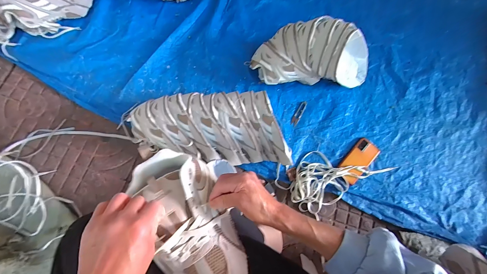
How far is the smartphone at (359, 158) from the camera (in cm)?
72.2
